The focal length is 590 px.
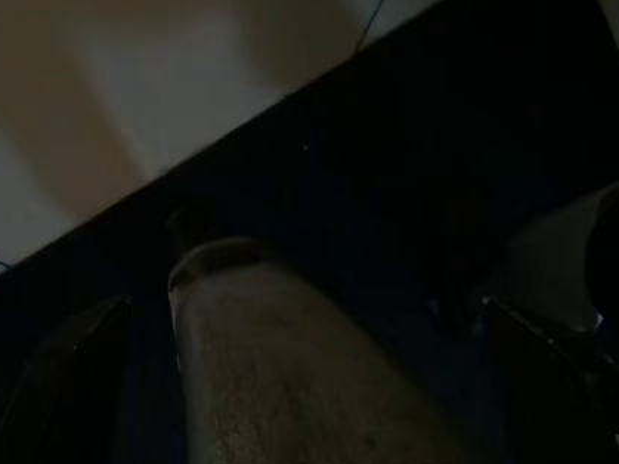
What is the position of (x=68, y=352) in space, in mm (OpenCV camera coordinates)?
(-34, 17, 83)

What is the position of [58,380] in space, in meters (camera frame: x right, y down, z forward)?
(-0.033, 0.020, 0.077)

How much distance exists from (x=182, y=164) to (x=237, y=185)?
0.06 meters

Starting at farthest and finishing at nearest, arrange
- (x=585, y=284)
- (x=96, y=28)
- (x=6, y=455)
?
(x=96, y=28) → (x=585, y=284) → (x=6, y=455)

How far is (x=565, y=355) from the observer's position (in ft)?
0.29

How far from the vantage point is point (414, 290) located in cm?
69.1

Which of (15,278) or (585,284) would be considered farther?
(15,278)

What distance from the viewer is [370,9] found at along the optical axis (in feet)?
2.06

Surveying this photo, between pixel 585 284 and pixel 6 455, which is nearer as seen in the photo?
pixel 6 455

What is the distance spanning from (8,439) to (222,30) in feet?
1.89

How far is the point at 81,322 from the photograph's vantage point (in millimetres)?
94

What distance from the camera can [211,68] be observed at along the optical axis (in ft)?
1.96

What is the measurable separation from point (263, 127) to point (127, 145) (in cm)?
14.4

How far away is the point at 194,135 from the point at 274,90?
9.3 centimetres

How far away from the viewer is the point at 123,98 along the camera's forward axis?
58.6cm

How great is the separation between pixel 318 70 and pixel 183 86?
139 mm

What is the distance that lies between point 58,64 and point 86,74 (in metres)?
0.03

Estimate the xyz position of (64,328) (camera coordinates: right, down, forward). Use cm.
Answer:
(-3.8, 1.5, 9.2)

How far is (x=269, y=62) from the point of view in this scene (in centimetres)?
61.6

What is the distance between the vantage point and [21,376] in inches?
3.04

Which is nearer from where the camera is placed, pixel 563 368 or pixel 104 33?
pixel 563 368

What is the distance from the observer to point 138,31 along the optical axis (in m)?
0.58

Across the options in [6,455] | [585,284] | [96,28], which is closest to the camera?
[6,455]
